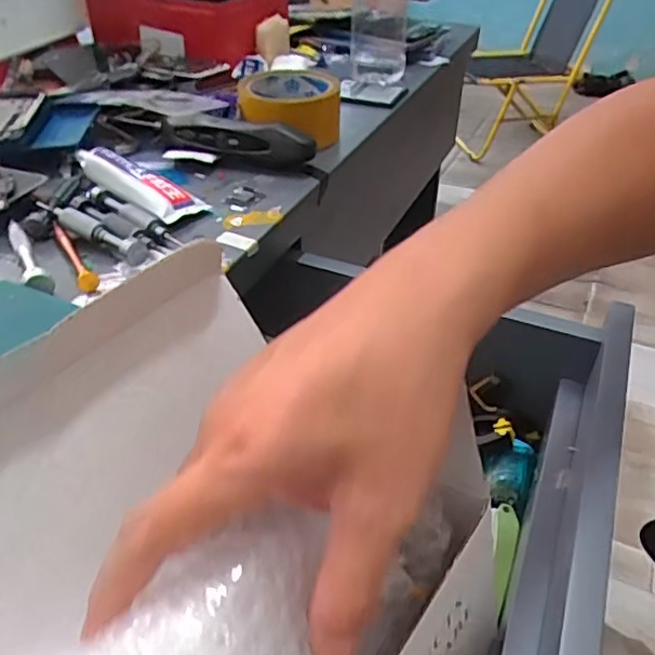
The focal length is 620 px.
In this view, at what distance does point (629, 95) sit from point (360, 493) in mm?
242

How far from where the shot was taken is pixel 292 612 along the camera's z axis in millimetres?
226

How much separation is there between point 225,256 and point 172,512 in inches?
9.95

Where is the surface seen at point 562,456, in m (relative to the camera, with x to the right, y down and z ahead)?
(0.160, 0.088, 0.421)

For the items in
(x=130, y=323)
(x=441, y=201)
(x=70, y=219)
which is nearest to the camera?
(x=130, y=323)

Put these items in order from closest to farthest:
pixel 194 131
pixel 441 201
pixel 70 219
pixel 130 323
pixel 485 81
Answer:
pixel 130 323, pixel 70 219, pixel 194 131, pixel 441 201, pixel 485 81

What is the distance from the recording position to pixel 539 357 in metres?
0.467

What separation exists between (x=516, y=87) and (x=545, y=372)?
2.113 metres

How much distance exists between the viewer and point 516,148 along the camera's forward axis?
2.475 m

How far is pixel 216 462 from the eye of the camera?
0.212m

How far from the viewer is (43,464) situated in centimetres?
24.9

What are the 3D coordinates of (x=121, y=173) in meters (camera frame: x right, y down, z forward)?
(-0.164, -0.123, 0.492)

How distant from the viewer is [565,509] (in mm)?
384

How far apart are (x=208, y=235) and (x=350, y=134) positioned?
0.773 feet

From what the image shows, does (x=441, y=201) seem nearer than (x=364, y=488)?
No

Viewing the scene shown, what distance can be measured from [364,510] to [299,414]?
0.039 m

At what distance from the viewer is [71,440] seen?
25.5 cm

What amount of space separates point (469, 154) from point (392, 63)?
170.0 cm

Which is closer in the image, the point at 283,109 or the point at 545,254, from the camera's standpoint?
the point at 545,254

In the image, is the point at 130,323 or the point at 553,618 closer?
the point at 130,323

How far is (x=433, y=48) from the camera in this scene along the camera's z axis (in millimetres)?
829

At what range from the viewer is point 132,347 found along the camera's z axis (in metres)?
0.273

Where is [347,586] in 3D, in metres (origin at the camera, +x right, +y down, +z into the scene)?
(0.007, 0.090, 0.214)
